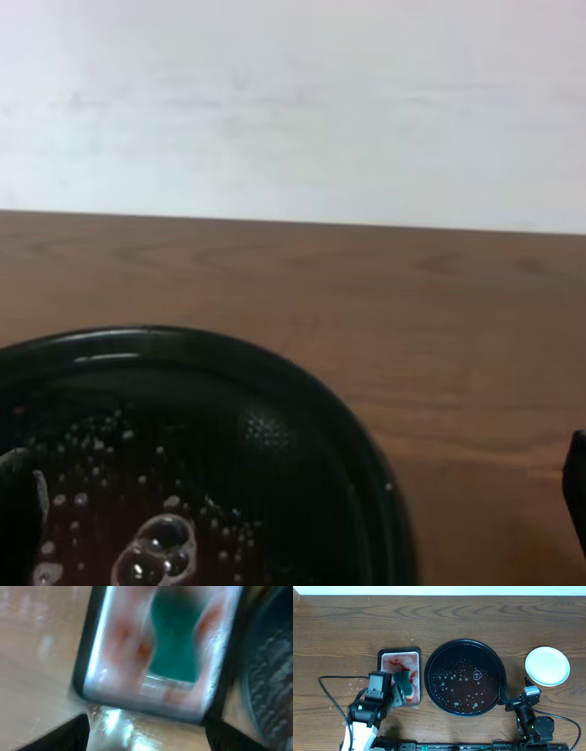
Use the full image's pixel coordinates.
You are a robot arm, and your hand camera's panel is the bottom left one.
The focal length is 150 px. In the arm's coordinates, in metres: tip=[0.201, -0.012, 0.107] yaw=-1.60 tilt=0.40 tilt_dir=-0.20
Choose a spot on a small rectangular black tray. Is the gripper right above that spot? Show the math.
Small rectangular black tray: at (89, 645)
Spot straight below the gripper: (141, 688)
Offset right in the picture ≈ -0.067 m
Offset up in the picture ≈ 0.057 m
Picture right, in the arm's axes = (cos(yaw), sin(yaw)) = (cos(-1.60), sin(-1.60)) = (-0.029, -1.000)
Picture up, in the arm's axes = (-sin(yaw), cos(yaw)) = (1.000, -0.029)
Move = offset right × picture right + offset up × picture up = -0.067 × (-0.029, -1.000) + 0.057 × (1.000, -0.029) = (0.059, 0.065) m
Goal = tip + move = (0.201, -0.012) + (0.059, 0.065) = (0.260, 0.053) m
Length of the move = √(0.059² + 0.065²) = 0.088 m
Lined up (within 0.02 m)? 0.088 ≥ 0.02, so no
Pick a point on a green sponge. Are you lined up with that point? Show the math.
Green sponge: at (176, 636)
Spot straight below the gripper: (141, 688)
Offset right in the picture ≈ 0.048 m
Offset up in the picture ≈ 0.071 m
Picture right, in the arm's axes = (cos(yaw), sin(yaw)) = (cos(-1.60), sin(-1.60)) = (-0.029, -1.000)
Picture up, in the arm's axes = (-sin(yaw), cos(yaw)) = (1.000, -0.029)
Move = offset right × picture right + offset up × picture up = 0.048 × (-0.029, -1.000) + 0.071 × (1.000, -0.029) = (0.070, -0.050) m
Goal = tip + move = (0.201, -0.012) + (0.070, -0.050) = (0.271, -0.062) m
Length of the move = √(0.070² + (-0.050)²) = 0.086 m
Lined up (within 0.02 m)? 0.086 ≥ 0.02, so no
